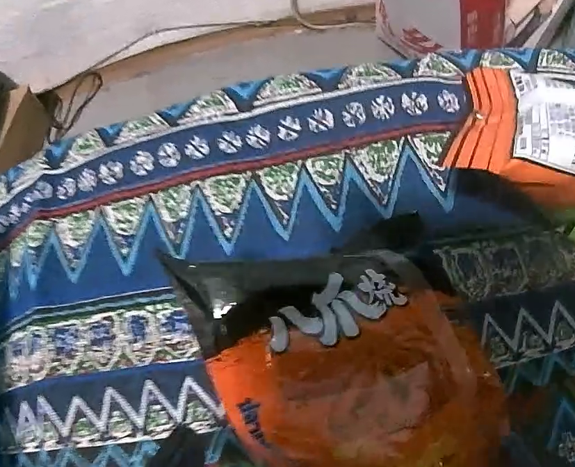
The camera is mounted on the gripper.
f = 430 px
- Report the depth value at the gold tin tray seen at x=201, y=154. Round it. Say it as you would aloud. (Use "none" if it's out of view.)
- none
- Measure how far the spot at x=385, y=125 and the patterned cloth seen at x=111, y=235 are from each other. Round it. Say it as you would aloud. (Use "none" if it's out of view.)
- thirteen centimetres
